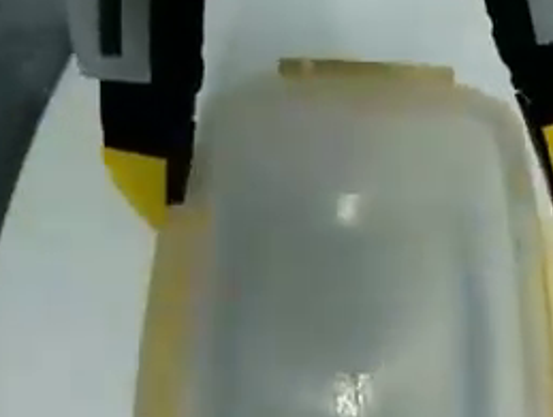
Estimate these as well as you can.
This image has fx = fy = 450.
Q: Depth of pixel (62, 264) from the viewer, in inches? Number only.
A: 8.4
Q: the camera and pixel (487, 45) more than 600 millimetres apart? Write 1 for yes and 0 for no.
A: 0
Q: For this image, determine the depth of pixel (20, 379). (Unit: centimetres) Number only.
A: 18.7
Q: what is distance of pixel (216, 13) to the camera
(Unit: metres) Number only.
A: 0.295
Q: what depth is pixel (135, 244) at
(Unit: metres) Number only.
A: 0.213
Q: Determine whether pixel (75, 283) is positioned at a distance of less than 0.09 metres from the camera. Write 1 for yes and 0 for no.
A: 0
